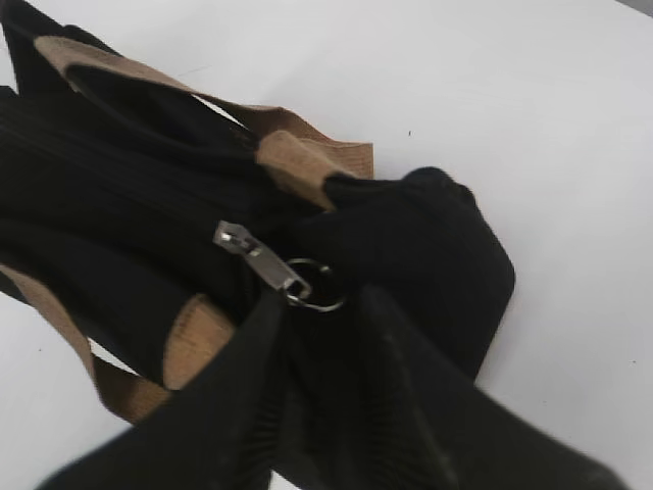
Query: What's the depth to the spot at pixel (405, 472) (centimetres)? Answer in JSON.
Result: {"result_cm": 7.6}
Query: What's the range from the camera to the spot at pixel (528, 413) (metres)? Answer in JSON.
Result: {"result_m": 0.286}
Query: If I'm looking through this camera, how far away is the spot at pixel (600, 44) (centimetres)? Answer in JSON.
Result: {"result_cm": 34.2}
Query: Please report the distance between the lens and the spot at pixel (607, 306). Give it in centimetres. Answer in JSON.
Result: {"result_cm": 29.2}
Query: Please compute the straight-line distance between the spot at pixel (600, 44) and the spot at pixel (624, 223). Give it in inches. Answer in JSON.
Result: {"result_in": 5.0}
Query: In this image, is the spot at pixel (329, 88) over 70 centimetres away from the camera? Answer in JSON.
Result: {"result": false}
